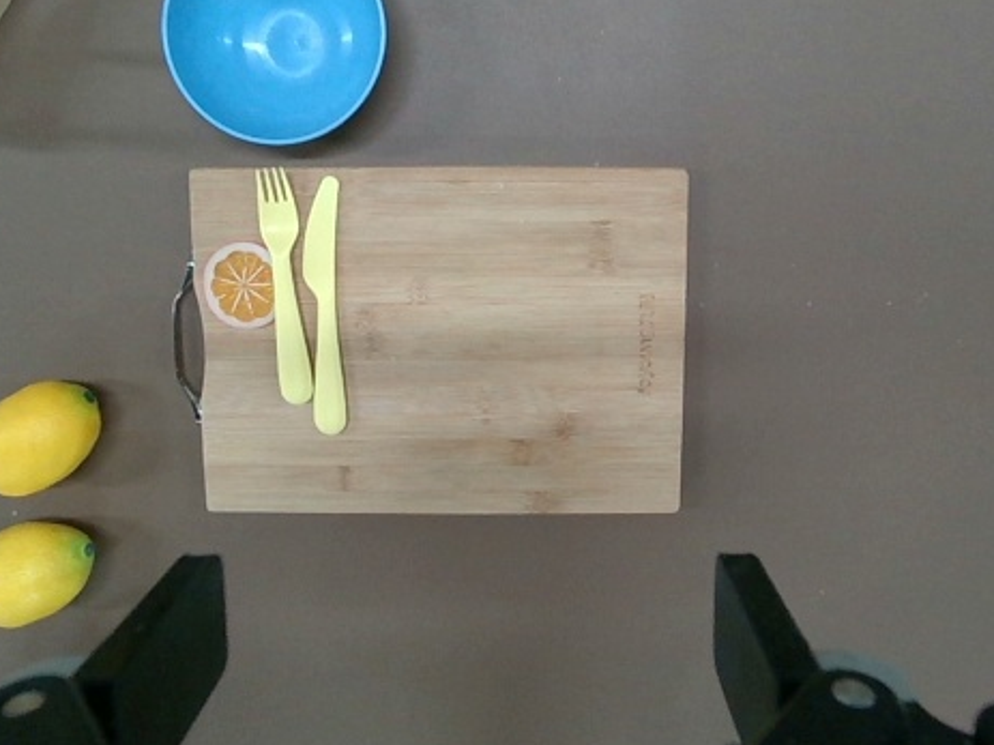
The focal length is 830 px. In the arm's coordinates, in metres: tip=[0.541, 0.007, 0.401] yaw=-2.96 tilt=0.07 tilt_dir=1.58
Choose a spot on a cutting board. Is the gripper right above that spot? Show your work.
Cutting board: at (514, 297)
Going straight down, the gripper lands at: (515, 260)
Gap right in the image: about -0.001 m
Gap up in the image: about -0.024 m
Image right, in the arm's axes = (cos(yaw), sin(yaw)) = (cos(-2.96), sin(-2.96)) = (-0.984, -0.181)
Image up, in the arm's axes = (-sin(yaw), cos(yaw)) = (0.181, -0.984)
Move = gap right * image right + gap up * image up = -0.001 * (-0.984, -0.181) + (-0.024) * (0.181, -0.984) = (-0.003, 0.024) m
Goal = tip + move = (0.541, 0.007) + (-0.003, 0.024) = (0.538, 0.031) m
Length of the move = sqrt((-0.003)^2 + 0.024^2) = 0.024 m
Lined up (within 0.02 m)? 0.024 >= 0.02, so no
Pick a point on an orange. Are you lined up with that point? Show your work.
Orange: at (239, 275)
Going straight down, the gripper lands at: (515, 260)
Gap right in the image: about -0.184 m
Gap up in the image: about -0.005 m
Image right, in the arm's axes = (cos(yaw), sin(yaw)) = (cos(-2.96), sin(-2.96)) = (-0.984, -0.181)
Image up, in the arm's axes = (-sin(yaw), cos(yaw)) = (0.181, -0.984)
Move = gap right * image right + gap up * image up = -0.184 * (-0.984, -0.181) + (-0.005) * (0.181, -0.984) = (0.180, 0.038) m
Goal = tip + move = (0.541, 0.007) + (0.180, 0.038) = (0.721, 0.045) m
Length of the move = sqrt(0.180^2 + 0.038^2) = 0.184 m
Lined up (within 0.02 m)? 0.184 >= 0.02, so no
